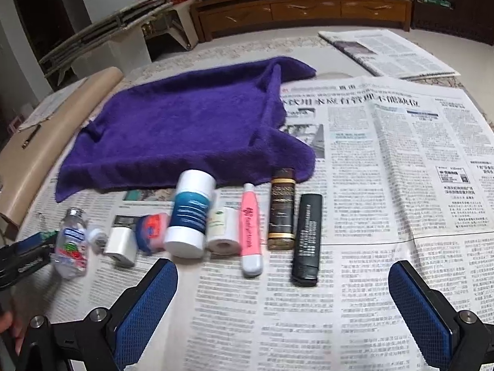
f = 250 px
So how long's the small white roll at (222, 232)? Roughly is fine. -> 40 mm
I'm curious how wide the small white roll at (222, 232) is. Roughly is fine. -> 26 mm
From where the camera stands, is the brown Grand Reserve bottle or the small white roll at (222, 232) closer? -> The small white roll
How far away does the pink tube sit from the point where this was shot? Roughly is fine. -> 218 mm
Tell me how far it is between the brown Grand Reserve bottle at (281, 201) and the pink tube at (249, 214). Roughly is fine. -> 30 mm
